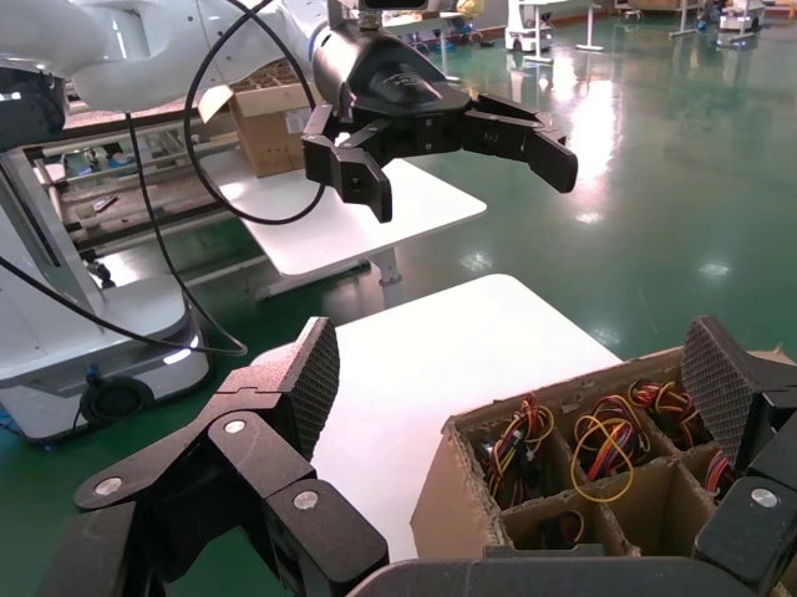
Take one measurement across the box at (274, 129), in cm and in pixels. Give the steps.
True span ≈ 29.1 cm
Edges: (265, 88), (284, 172)
Span in the image = √((284 - 265)² + (172 - 88)²) = 86 px
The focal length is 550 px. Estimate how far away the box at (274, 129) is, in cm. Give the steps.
Depth = focal length · true span / span in the image = 550 · 29.1 / 86 = 186.1 cm
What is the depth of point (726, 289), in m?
2.10
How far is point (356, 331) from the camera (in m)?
1.03
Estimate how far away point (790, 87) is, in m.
4.27
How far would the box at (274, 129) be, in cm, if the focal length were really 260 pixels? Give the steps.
Depth = focal length · true span / span in the image = 260 · 29.1 / 86 = 88.0 cm
